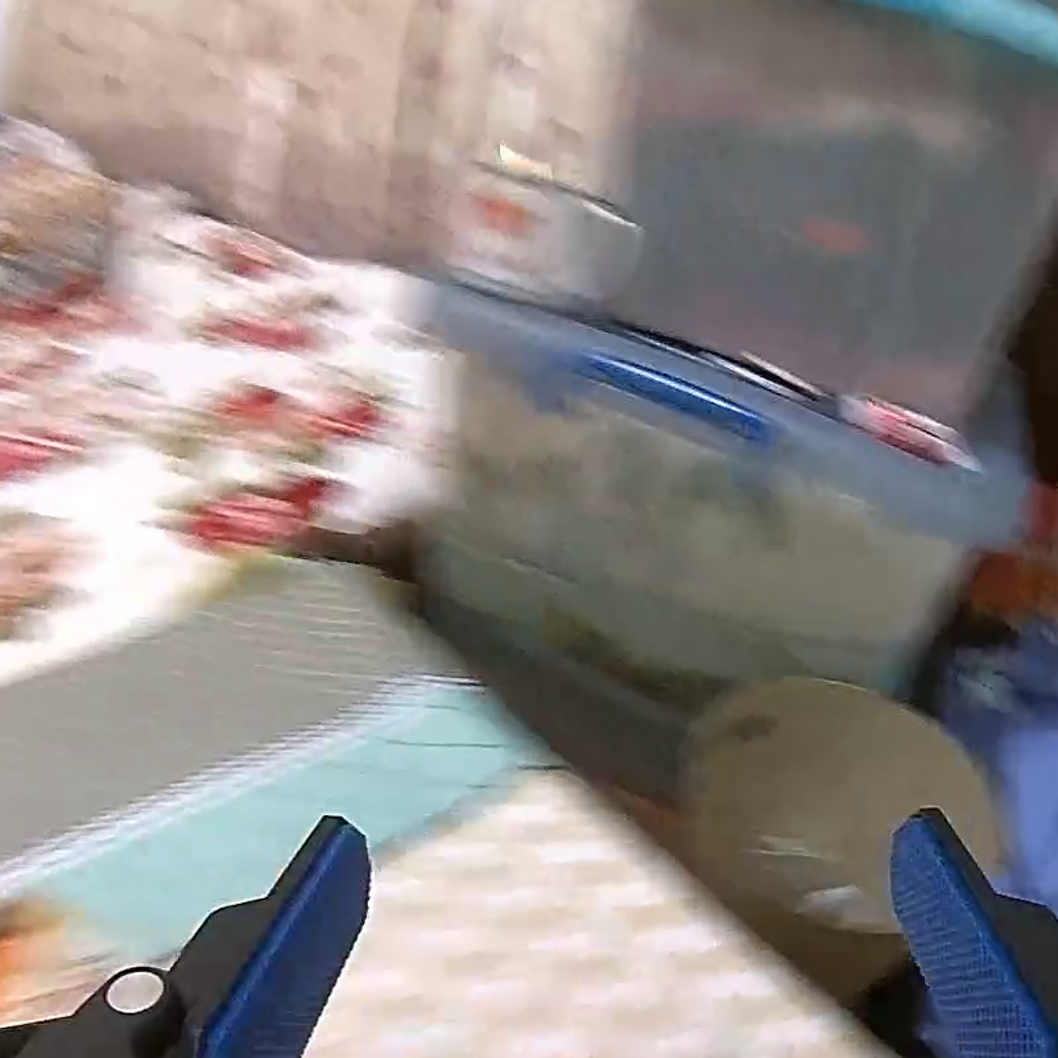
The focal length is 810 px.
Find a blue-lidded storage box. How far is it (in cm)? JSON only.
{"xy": [666, 520], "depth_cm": 55.2}
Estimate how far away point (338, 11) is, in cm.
101.9
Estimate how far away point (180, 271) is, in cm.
113.8
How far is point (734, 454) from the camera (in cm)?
47.4
